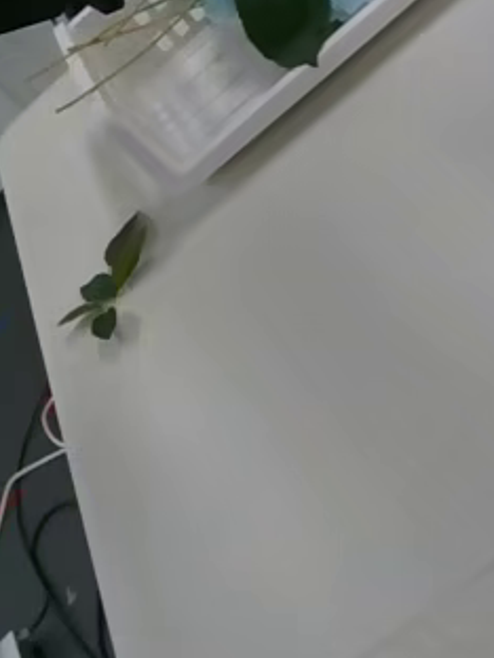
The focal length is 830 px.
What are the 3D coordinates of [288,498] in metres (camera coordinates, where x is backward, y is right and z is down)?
(-0.537, 0.026, 0.107)

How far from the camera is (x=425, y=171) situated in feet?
2.030

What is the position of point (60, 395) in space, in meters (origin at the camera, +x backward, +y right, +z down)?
(-0.728, -0.164, 0.058)

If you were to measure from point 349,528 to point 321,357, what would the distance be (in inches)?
5.02

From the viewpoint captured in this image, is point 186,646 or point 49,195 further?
point 49,195

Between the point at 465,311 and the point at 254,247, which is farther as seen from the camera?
the point at 254,247

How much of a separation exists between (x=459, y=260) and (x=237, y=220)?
0.223 metres

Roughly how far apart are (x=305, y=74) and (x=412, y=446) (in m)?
0.358

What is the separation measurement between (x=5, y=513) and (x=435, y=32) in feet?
5.269

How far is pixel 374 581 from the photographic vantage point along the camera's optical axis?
477mm

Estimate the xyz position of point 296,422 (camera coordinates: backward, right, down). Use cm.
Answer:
(-56.5, 3.3, 6.2)

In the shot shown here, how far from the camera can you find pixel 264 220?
696mm

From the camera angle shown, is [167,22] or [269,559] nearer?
[269,559]

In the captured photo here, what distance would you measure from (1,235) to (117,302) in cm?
208.8

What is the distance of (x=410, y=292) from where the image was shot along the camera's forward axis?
0.568 metres

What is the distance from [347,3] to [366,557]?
1.609 feet

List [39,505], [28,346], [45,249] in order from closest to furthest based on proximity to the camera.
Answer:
1. [45,249]
2. [39,505]
3. [28,346]

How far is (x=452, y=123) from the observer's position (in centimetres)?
62.9

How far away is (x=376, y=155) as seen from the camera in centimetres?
65.9

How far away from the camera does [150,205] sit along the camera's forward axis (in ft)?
2.655

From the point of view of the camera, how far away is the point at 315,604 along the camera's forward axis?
0.490 m

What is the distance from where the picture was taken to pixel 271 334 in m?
0.621

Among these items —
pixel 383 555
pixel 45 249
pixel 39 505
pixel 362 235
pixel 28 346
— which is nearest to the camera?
pixel 383 555
